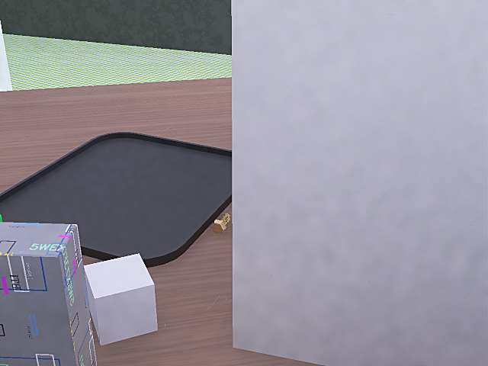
The bolt near (220, 224) lies at roughly 72.5 cm from the camera.
The depth at the tray near (128, 195) is 81.1 cm.
In this photo, of the point at (364, 130) and the point at (406, 345), the more distant one is the point at (406, 345).
Between the point at (268, 163) and the cube near (120, 298), the one that lies farther from the camera is the cube near (120, 298).
The range from the camera to the point at (390, 17) is 39.3 cm.
The depth at the point at (416, 303) is 48.5 cm.
From the viewpoint of this photo, the point at (227, 43) is 385.6 cm away.
The depth at the point at (65, 81) is 339.0 cm.
